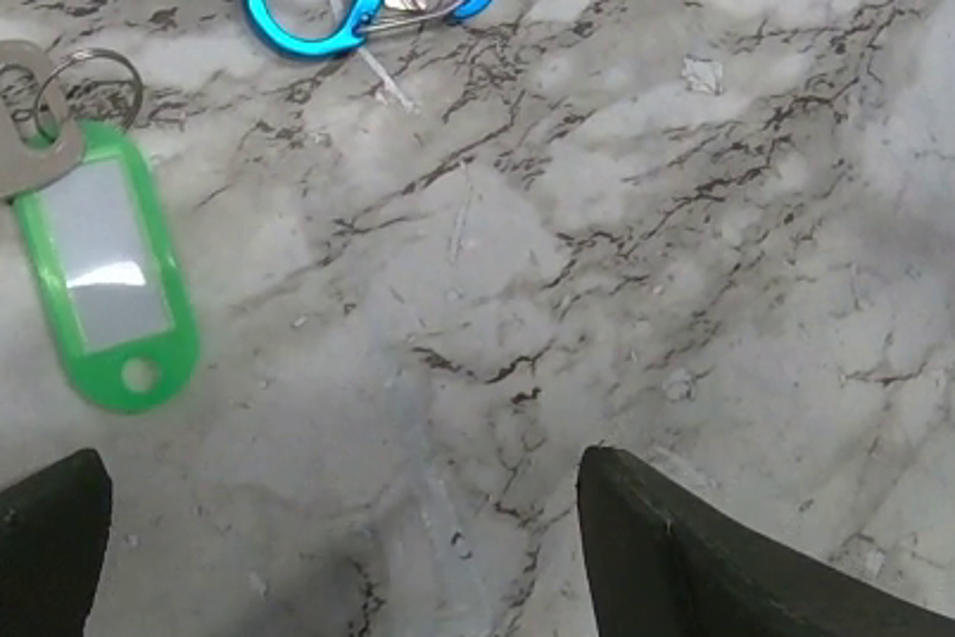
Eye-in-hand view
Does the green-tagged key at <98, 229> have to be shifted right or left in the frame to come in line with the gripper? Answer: Right.
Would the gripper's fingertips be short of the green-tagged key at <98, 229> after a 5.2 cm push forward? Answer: No.
